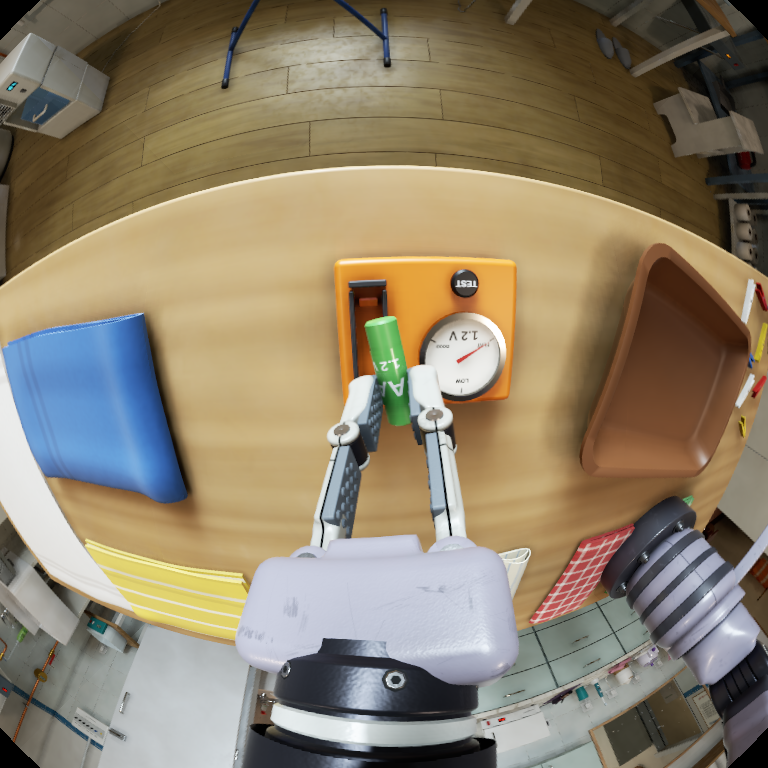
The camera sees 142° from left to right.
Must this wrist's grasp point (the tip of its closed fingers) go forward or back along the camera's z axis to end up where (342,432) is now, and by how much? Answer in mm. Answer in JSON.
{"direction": "back", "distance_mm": 23}

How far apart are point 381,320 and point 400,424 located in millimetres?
48

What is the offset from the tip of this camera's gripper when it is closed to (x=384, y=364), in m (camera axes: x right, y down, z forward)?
(-0.004, -0.017, 0.003)

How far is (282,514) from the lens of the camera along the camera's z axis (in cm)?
26.5

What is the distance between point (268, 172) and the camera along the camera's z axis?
853 mm

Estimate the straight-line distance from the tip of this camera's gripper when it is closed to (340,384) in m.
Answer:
0.10

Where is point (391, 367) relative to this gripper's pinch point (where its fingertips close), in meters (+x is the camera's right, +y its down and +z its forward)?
(-0.001, -0.016, 0.003)

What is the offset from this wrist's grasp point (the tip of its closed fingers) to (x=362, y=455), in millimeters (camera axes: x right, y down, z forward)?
(-12, 17, -20)

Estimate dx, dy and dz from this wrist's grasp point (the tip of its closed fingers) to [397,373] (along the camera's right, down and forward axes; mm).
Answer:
(1, -13, 4)

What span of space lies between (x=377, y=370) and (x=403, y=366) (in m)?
0.01

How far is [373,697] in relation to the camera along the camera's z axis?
28 mm

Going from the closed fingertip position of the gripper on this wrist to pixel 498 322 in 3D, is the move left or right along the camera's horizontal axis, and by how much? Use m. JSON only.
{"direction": "right", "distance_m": 0.071}

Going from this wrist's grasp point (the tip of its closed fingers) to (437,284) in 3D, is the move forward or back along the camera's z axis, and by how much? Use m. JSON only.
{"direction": "forward", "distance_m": 0.054}

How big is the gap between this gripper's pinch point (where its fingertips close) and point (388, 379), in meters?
0.01

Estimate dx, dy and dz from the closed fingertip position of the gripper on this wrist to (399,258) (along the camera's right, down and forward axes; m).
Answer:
(0.005, -0.085, 0.049)

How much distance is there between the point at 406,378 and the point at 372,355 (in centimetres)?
1.8

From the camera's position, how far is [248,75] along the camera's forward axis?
0.68 m

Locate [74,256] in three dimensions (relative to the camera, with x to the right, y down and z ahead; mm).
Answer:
(-286, -118, 166)

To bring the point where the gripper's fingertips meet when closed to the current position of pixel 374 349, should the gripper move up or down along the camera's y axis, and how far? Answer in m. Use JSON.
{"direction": "up", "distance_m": 0.024}

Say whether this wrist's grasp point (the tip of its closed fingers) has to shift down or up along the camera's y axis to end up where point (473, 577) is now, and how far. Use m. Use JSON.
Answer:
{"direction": "down", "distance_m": 0.025}
